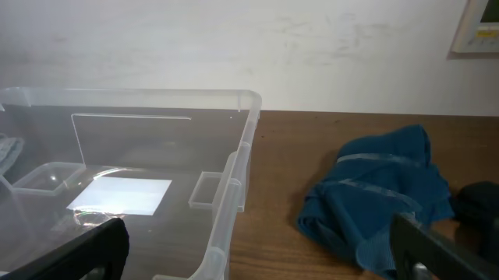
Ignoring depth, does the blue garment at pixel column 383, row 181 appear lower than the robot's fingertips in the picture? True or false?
False.
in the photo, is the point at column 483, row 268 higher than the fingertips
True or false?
False.
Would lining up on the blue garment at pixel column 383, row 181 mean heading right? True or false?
True.
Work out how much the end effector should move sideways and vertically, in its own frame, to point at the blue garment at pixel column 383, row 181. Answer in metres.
Right: 0.158 m, down: 0.095 m.
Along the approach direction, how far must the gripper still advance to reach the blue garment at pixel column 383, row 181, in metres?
0.175 m.
